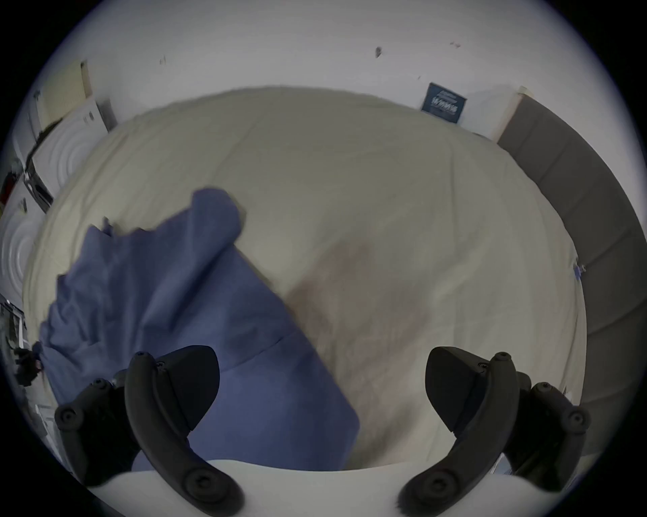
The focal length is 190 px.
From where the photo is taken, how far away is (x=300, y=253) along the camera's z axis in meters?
0.152

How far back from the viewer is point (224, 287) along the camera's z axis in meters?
0.132

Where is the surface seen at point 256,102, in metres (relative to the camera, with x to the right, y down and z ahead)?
(-0.154, -0.361, 0.327)

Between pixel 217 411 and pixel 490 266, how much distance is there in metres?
0.296

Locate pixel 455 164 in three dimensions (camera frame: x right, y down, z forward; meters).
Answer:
(0.240, -0.172, 0.266)

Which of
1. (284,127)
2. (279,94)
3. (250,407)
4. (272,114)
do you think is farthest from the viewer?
(279,94)

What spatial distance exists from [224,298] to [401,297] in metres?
0.137

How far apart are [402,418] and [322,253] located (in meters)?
0.146

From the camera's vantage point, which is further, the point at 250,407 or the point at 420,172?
the point at 420,172

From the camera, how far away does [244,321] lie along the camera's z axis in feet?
0.401

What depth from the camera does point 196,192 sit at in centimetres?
16.6

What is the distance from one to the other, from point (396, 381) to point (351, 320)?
5.8 cm

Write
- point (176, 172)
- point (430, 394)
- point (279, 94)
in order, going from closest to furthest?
point (430, 394) → point (176, 172) → point (279, 94)

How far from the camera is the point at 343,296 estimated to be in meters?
0.140

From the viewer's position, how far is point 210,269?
0.450 ft

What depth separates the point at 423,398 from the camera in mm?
108

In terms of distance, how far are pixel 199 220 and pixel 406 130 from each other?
0.392 meters

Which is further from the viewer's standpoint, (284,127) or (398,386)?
(284,127)

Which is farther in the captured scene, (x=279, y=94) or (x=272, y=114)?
(x=279, y=94)

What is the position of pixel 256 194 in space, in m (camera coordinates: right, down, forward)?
(-0.068, -0.065, 0.179)

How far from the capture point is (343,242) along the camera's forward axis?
16.1 centimetres

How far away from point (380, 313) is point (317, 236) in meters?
0.081

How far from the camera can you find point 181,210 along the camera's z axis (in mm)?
161
